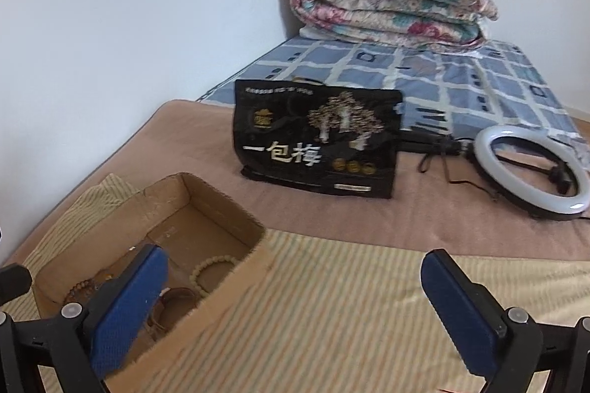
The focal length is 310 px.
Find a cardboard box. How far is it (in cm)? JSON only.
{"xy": [182, 215], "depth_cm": 40.1}
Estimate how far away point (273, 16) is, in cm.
104.0
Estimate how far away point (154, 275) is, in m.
0.095
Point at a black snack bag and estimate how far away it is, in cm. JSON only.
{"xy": [304, 136], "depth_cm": 42.0}
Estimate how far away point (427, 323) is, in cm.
26.0
